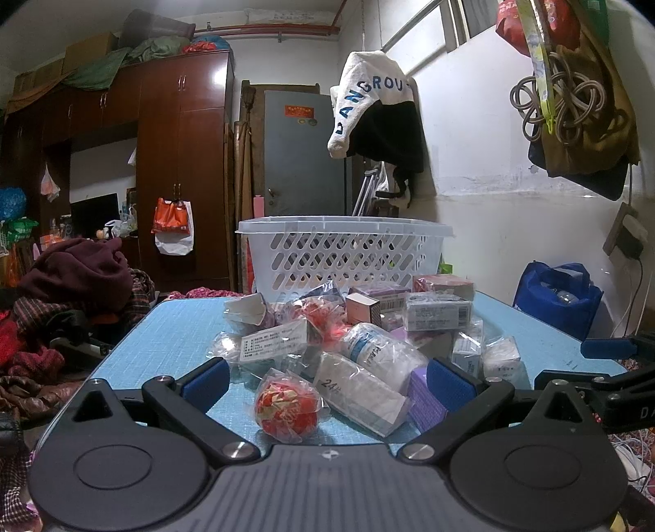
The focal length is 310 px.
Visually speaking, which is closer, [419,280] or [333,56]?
[419,280]

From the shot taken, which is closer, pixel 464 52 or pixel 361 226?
pixel 361 226

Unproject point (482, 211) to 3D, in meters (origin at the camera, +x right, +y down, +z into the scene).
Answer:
(0.577, -0.294, 1.002)

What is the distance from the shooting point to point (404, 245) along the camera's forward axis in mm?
372

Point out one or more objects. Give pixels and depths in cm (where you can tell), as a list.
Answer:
- red wrapped ball [287, 409]: 17.6 cm
- clear-wrapped box [359, 392]
- blue table [172, 327]: 35.9 cm
- wardrobe [180, 164]: 209.0 cm
- white plastic basket [348, 254]: 37.4 cm

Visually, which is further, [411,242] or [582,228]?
[582,228]

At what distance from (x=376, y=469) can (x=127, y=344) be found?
350mm

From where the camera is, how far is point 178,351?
299mm

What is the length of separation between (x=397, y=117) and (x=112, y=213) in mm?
2541

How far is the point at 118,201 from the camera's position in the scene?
93.66 inches

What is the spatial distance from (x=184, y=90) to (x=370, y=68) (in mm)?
1667

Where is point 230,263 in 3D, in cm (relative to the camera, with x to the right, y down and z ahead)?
(-79.2, -22.8, 242.5)

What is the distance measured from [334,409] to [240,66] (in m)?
3.344

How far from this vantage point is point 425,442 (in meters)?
0.062

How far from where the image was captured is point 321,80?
8.446ft

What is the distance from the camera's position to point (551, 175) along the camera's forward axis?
0.493 meters

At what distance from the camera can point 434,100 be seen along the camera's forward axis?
116.6 centimetres

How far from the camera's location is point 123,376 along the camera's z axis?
0.239 meters
